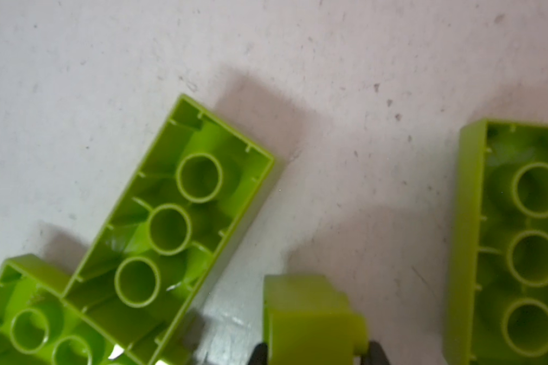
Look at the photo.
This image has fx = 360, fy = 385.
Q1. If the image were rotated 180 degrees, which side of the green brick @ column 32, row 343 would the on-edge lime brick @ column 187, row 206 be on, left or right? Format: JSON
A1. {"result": "left"}

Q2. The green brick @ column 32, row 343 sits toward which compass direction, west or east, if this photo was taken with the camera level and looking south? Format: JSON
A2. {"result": "east"}

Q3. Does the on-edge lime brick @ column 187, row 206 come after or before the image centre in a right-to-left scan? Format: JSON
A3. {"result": "after"}

